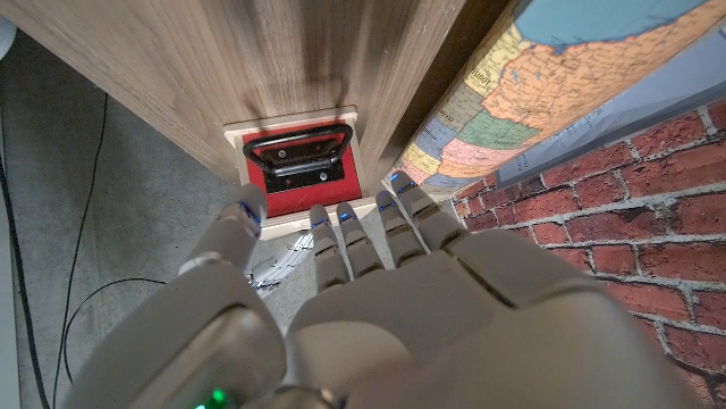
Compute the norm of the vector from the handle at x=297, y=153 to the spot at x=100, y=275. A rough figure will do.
1.04 m

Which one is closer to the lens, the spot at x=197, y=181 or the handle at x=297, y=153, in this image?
The handle at x=297, y=153

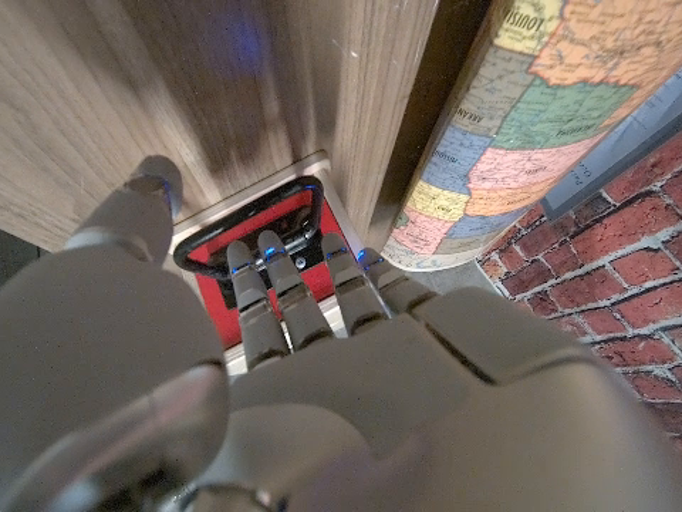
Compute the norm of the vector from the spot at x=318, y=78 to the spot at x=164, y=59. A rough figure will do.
0.09 m

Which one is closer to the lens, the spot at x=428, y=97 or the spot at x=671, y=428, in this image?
The spot at x=428, y=97

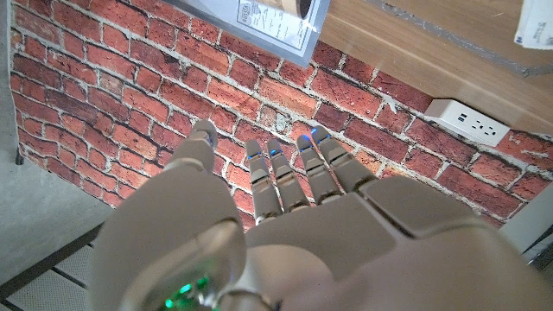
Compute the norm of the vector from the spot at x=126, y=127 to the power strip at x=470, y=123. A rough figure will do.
1.03 m

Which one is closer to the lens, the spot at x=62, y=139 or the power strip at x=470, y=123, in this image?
The power strip at x=470, y=123

